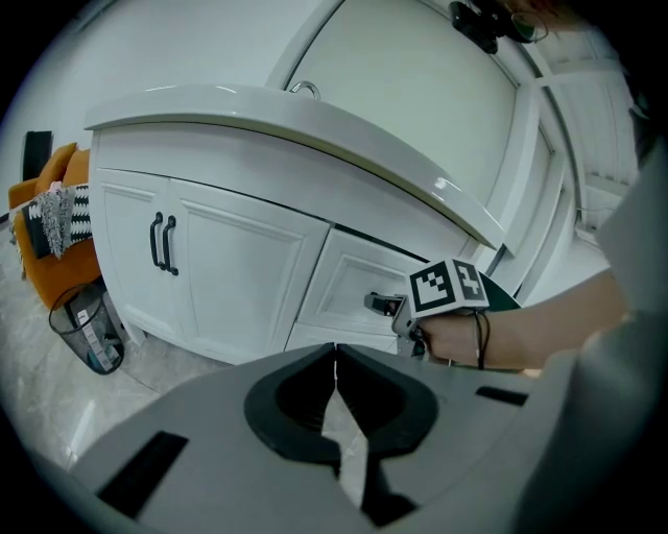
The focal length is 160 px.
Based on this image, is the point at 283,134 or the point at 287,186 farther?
the point at 287,186

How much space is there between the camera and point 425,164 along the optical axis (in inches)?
6.03

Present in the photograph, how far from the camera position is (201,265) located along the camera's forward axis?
249mm

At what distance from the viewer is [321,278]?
0.931ft

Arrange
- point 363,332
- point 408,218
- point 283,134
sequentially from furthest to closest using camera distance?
point 363,332, point 408,218, point 283,134

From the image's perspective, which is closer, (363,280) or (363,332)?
(363,280)

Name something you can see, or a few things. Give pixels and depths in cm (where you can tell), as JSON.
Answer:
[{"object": "orange seat", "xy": [65, 275]}, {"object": "white drawer", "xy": [346, 284], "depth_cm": 29.7}]

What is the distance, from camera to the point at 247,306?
0.973 feet

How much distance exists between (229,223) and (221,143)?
0.118 m

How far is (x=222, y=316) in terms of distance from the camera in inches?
12.04

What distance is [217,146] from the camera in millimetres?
150

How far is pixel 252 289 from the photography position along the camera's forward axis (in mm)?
279

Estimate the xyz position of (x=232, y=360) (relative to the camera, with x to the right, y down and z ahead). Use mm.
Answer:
(-305, 287, 389)

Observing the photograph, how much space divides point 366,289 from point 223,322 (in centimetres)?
33.4

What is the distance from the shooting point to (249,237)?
235 millimetres

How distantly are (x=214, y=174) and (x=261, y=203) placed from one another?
0.266 feet

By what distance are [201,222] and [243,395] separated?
0.909 ft

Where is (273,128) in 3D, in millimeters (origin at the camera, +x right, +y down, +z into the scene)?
(-64, -149, 133)
